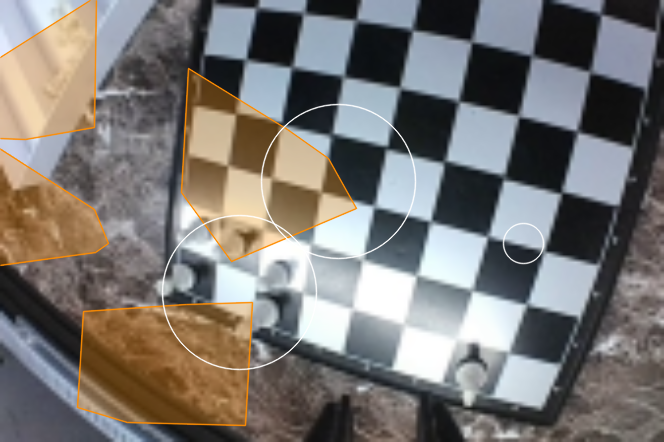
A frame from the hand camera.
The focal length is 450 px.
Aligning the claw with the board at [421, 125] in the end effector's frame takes 0.7 inches to the right and 0.7 inches up.
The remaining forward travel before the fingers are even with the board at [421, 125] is 6.3 inches.
